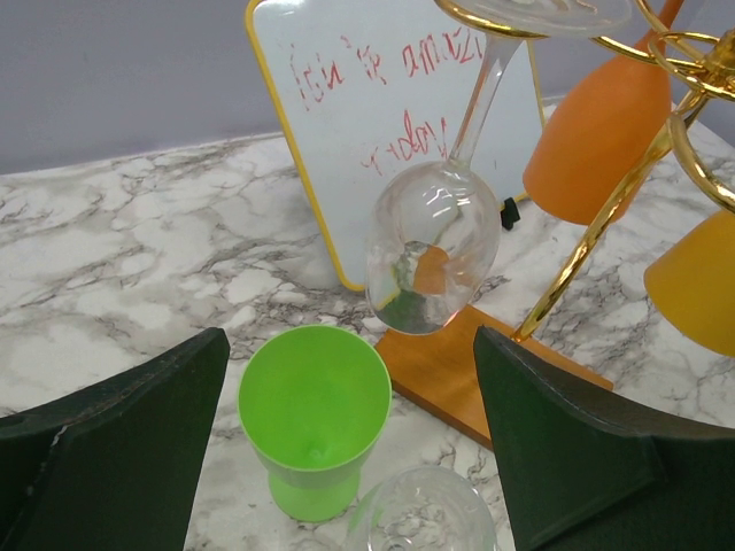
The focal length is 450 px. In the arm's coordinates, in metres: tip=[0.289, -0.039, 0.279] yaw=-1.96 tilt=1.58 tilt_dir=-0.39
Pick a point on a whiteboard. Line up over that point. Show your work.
Whiteboard: at (371, 77)
Where the gripper would land: (332, 522)
Gap right in the picture ~ 0.013 m
Gap up in the picture ~ 0.350 m
Picture right, in the arm's axes = (cos(yaw), sin(yaw)) = (cos(-1.96), sin(-1.96)) = (-0.379, -0.925)
Picture up, in the arm's axes = (-sin(yaw), cos(yaw)) = (0.925, -0.379)
Move = gap right * picture right + gap up * picture up = 0.013 * (-0.379, -0.925) + 0.350 * (0.925, -0.379) = (0.319, -0.145) m
Target = tip + move = (0.289, -0.039) + (0.319, -0.145) = (0.608, -0.184) m
Length of the move = sqrt(0.319**2 + (-0.145)**2) = 0.350 m
Already lined up (within 0.02 m)? 0.350 >= 0.02, so no
